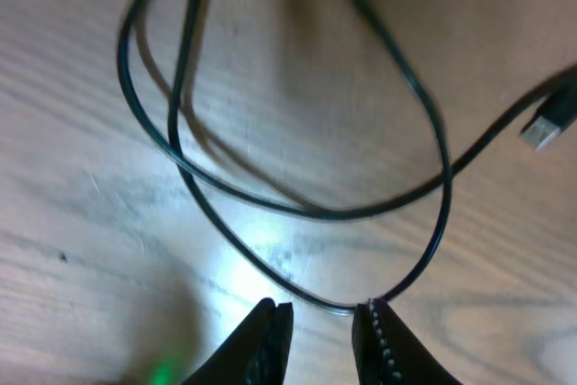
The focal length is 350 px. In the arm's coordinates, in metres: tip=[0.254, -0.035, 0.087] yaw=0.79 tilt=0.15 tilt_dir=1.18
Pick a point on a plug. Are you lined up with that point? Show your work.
Plug: pixel (559, 113)
Going straight down, the gripper lands at: (295, 186)
Offset right in the image ~ 0.137 m
Offset up in the image ~ 0.038 m
Image right, in the arm's axes = (cos(yaw), sin(yaw)) = (cos(0.79), sin(0.79)) = (0.704, 0.710)
Image up, in the arm's axes = (-sin(yaw), cos(yaw)) = (-0.710, 0.704)
Move = offset right * image right + offset up * image up = 0.137 * (0.704, 0.710) + 0.038 * (-0.710, 0.704) = (0.069, 0.124) m
Goal = tip + move = (0.254, -0.035) + (0.069, 0.124) = (0.323, 0.089) m
Length of the move = sqrt(0.069**2 + 0.124**2) = 0.142 m
Lined up (within 0.02 m)? 0.142 >= 0.02, so no
